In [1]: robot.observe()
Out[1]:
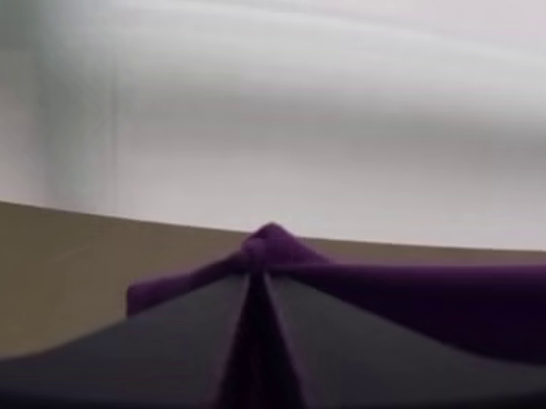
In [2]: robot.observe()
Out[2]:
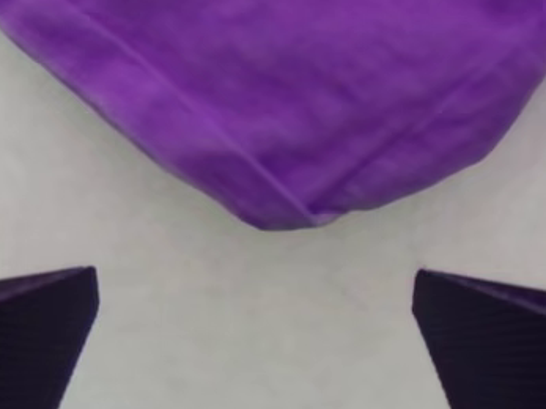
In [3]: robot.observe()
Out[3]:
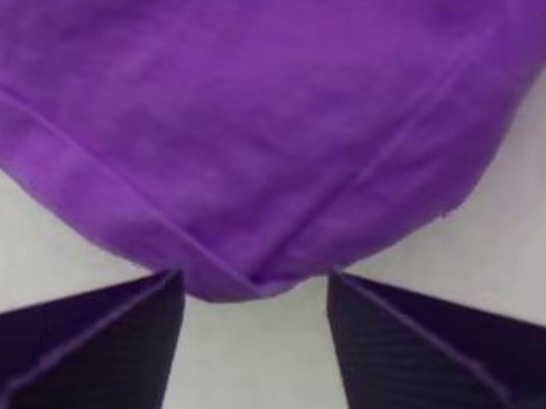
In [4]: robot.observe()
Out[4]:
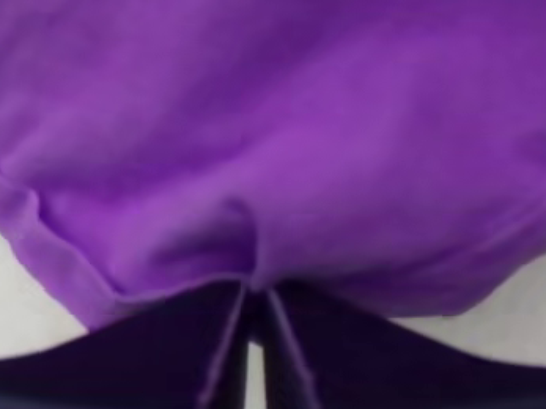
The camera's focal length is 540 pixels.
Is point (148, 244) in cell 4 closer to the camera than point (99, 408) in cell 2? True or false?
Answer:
True.
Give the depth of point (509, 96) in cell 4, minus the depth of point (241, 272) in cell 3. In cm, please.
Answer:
-2.2 cm.
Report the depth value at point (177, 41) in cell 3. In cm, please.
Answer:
10.4 cm.
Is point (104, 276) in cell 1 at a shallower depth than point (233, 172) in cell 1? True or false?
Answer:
True.
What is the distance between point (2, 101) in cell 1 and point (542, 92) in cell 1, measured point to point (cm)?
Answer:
61.2 cm.
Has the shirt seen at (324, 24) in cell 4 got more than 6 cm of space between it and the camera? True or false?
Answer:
True.
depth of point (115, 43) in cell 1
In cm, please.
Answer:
50.1 cm.
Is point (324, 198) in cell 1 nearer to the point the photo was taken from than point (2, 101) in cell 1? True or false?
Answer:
False.
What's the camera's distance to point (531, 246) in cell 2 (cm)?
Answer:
18.5 cm.
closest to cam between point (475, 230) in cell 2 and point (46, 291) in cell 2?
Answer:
Point (46, 291) in cell 2.
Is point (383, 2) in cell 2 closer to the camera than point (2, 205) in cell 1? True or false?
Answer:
True.
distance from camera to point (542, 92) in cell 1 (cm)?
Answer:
57.1 cm.
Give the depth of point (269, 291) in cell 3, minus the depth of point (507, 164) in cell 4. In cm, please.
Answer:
2.3 cm.
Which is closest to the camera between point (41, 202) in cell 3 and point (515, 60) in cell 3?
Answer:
Point (515, 60) in cell 3.
